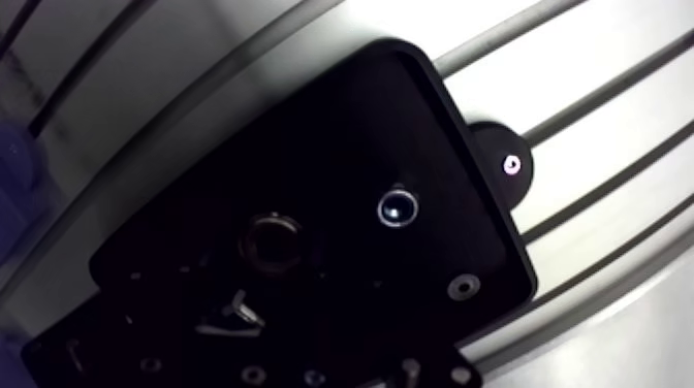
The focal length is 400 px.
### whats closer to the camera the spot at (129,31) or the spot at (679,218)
spot at (129,31)

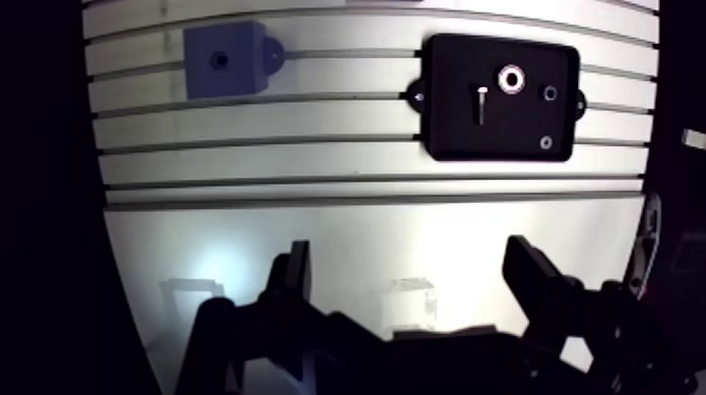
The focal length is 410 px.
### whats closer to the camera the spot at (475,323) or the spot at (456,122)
spot at (456,122)

